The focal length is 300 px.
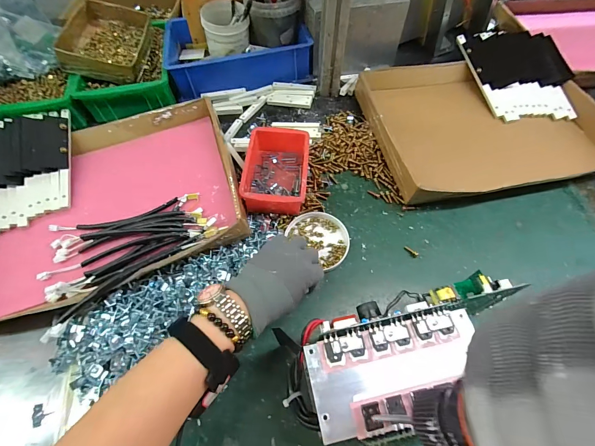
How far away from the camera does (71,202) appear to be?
1.665 ft

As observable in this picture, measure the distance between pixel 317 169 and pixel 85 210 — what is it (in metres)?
0.395

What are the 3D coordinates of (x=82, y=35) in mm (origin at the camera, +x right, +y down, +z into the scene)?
(-427, -372, 599)

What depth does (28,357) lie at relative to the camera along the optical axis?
0.413 m

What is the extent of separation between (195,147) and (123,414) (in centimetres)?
41.3

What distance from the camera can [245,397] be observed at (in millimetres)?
376

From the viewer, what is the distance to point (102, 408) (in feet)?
0.823

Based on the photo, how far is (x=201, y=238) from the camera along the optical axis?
0.422 metres

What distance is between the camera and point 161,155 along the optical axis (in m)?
0.535

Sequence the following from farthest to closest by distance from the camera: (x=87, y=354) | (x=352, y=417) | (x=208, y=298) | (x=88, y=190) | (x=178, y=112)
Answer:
(x=178, y=112) → (x=88, y=190) → (x=87, y=354) → (x=208, y=298) → (x=352, y=417)

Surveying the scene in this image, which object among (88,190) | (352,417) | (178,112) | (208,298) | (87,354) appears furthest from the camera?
(178,112)

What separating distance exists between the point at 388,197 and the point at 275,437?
0.380 meters

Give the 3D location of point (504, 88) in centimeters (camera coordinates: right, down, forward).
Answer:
(41.8, -27.3, 60.9)

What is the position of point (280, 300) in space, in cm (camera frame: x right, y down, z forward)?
(-1.9, 8.9, 34.4)

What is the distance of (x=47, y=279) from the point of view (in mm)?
447

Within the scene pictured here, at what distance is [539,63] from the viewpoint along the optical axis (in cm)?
61.5

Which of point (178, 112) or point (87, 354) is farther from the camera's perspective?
point (178, 112)

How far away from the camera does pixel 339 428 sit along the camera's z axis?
0.263 m

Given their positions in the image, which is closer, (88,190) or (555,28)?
(88,190)

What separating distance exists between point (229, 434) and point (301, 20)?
72.9cm

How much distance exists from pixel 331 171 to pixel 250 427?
39.8 cm

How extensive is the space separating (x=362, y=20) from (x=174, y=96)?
40.4 centimetres

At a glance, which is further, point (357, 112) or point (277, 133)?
point (357, 112)
